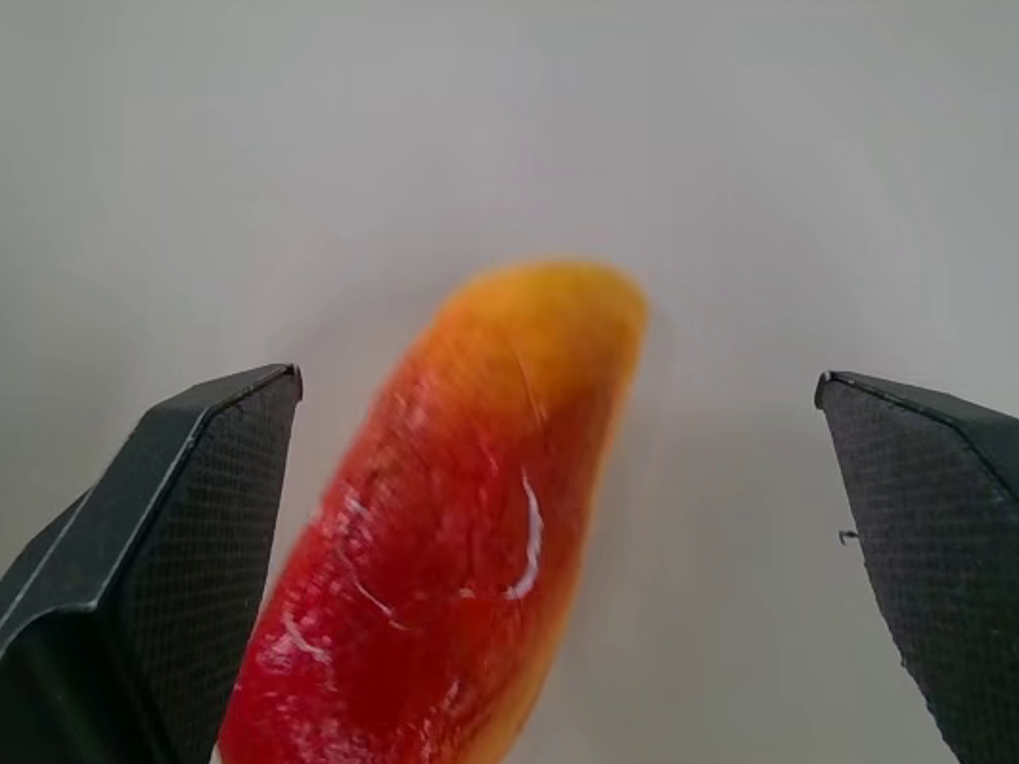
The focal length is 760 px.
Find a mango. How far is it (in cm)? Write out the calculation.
Pixel: (443, 565)
Edges: (325, 497), (574, 595)
Span in the image = √((574 − 325)² + (595 − 497)²) = 268 px
True span ≈ 4.6 cm
Distance = focal length × true span ÷ span in the image = 760 × 4.6 ÷ 268 = 13.0 cm
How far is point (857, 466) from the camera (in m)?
0.093
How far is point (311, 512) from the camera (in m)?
0.150
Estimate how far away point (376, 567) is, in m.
0.121
